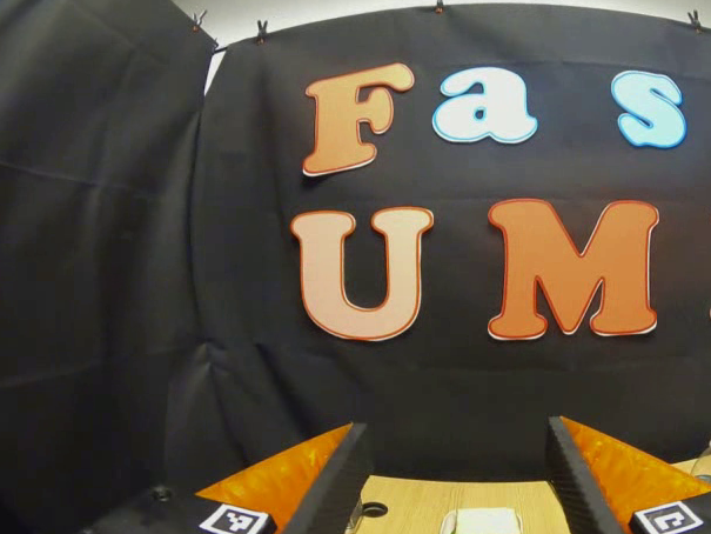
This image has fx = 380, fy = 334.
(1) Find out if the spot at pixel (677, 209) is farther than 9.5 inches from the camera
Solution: yes
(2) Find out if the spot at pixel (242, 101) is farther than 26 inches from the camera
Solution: yes
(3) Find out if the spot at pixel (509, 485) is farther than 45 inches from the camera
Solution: no
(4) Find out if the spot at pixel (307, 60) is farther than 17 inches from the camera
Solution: yes
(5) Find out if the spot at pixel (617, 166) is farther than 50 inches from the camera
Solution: no
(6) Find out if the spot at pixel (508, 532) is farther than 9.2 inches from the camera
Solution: yes
